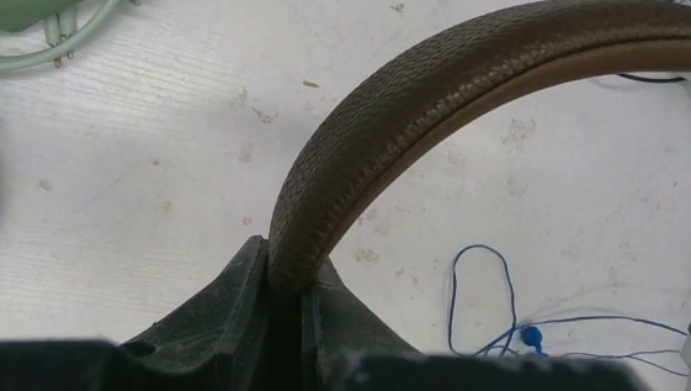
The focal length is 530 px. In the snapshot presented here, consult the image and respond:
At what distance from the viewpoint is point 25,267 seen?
33.2cm

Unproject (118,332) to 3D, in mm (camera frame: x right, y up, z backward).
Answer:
(-158, -95, -361)

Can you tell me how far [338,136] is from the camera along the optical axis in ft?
0.339

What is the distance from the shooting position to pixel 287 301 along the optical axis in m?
0.103

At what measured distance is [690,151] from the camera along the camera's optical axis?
555 millimetres

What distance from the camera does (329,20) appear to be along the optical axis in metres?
0.390

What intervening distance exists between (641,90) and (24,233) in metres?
0.535

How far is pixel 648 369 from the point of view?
57.3 cm

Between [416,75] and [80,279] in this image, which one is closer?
[416,75]

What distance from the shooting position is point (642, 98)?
52.0 centimetres

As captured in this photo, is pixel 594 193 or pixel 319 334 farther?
pixel 594 193

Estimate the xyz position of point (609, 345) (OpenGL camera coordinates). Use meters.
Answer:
(0.261, -0.149, -0.547)

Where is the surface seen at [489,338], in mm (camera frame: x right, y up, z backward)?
(128, -128, -488)

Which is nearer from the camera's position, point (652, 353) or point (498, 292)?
point (498, 292)

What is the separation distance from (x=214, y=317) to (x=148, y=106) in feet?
0.969

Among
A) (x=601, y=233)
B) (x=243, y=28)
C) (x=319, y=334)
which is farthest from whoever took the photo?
(x=601, y=233)

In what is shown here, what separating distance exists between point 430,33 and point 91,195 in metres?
0.279

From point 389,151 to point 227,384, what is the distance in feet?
0.163

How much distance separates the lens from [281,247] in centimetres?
10.2

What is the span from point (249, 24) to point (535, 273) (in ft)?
1.090

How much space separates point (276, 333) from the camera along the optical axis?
0.342ft

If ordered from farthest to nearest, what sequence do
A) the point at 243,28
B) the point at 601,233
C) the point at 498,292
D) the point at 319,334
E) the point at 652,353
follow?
the point at 652,353 → the point at 601,233 → the point at 498,292 → the point at 243,28 → the point at 319,334

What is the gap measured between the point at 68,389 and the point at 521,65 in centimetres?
8.6
